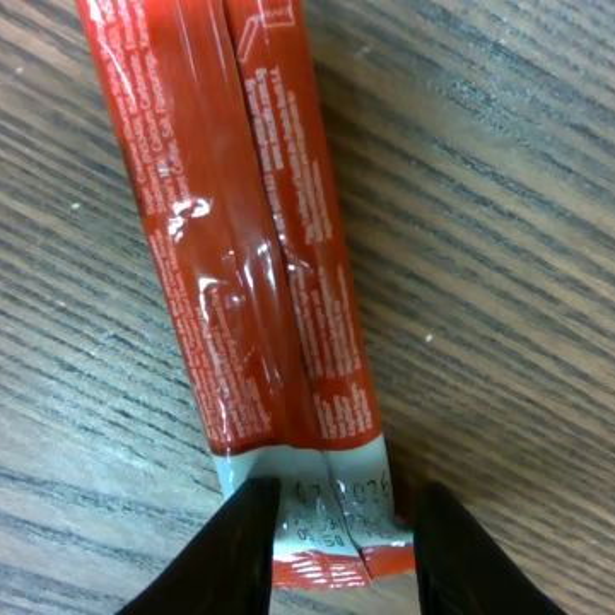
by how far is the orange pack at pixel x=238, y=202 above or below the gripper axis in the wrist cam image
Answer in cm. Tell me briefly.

5 cm up in the wrist view.

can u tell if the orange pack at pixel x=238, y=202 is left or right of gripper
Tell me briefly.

That's left.

